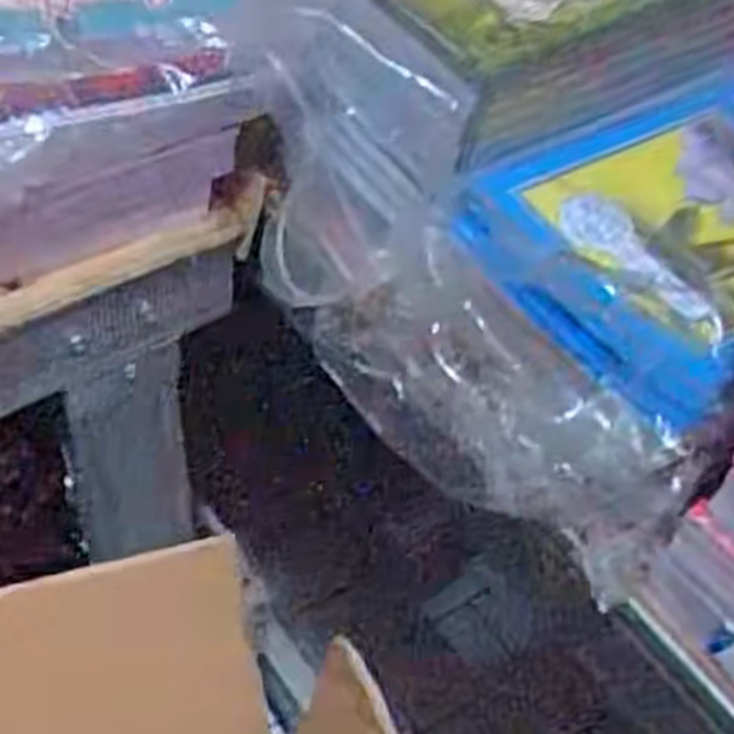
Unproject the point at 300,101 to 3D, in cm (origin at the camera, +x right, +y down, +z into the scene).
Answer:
(-3.3, -13.3, 55.3)

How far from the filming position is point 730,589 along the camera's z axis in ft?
1.48

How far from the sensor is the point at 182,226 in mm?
612

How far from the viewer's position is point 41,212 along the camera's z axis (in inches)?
20.98

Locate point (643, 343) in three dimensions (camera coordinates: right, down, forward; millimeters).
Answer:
(116, -10, 474)

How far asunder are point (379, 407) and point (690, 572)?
16.6 centimetres

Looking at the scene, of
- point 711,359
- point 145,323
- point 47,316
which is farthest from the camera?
point 145,323

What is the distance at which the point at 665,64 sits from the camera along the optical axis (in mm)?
588

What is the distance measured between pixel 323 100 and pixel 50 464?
0.29 m

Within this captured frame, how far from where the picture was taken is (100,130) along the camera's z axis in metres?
0.52

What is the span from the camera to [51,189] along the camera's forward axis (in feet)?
1.71

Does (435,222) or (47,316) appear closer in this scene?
(435,222)

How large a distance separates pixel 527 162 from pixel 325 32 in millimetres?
119

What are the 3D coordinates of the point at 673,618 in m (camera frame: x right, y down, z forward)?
(0.129, 0.106, 0.481)

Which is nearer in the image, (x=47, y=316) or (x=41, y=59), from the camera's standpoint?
(x=41, y=59)

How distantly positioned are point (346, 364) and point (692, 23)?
10.11 inches

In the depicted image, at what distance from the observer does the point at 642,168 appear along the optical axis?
21.91 inches

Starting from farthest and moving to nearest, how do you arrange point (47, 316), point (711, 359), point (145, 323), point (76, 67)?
1. point (145, 323)
2. point (47, 316)
3. point (76, 67)
4. point (711, 359)

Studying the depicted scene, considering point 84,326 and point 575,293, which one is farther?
point 84,326

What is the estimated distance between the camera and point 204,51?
533mm

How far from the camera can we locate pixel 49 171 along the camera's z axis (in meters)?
0.51

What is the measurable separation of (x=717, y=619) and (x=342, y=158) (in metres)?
0.28

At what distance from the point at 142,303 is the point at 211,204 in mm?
68
